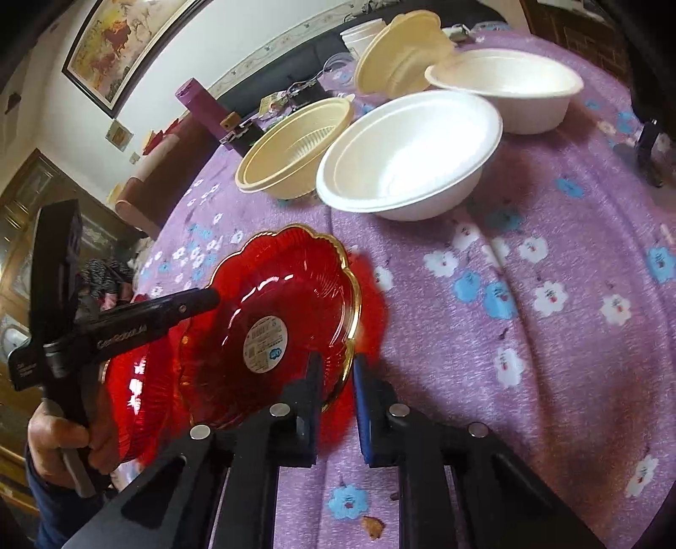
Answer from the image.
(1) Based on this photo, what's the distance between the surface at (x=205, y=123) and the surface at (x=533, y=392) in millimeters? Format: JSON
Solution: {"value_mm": 710}
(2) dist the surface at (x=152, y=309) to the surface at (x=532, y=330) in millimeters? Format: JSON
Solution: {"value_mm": 203}
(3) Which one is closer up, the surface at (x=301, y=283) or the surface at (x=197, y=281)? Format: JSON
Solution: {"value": "surface at (x=301, y=283)"}
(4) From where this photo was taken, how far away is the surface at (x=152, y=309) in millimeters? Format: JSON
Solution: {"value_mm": 122}
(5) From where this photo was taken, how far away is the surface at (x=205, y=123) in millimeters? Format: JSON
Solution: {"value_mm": 472}
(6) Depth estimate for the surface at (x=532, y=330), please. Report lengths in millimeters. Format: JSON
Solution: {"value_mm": 100}
